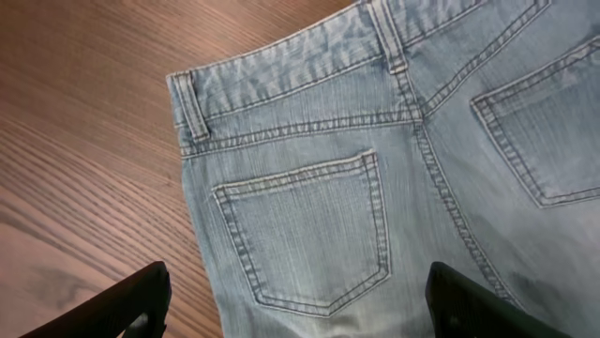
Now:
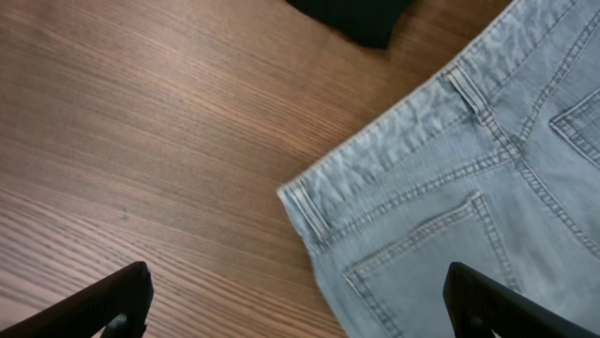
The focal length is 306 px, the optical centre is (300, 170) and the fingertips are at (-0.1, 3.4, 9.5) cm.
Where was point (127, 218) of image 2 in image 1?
[170, 185]
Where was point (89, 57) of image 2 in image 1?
[149, 21]
